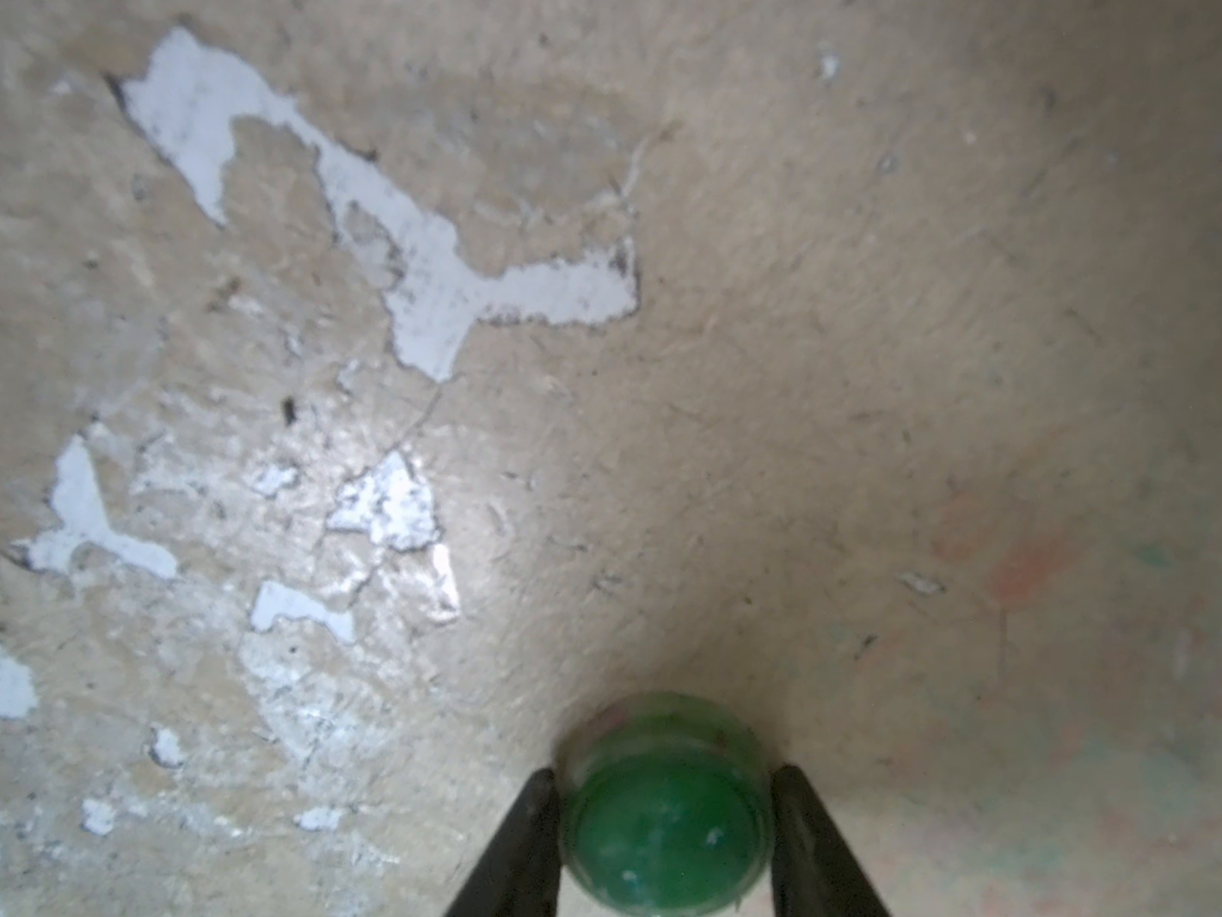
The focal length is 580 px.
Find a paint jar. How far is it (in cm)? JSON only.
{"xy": [667, 810], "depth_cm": 8.4}
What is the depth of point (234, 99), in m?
0.07
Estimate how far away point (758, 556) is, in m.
0.09
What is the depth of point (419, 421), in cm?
7.9
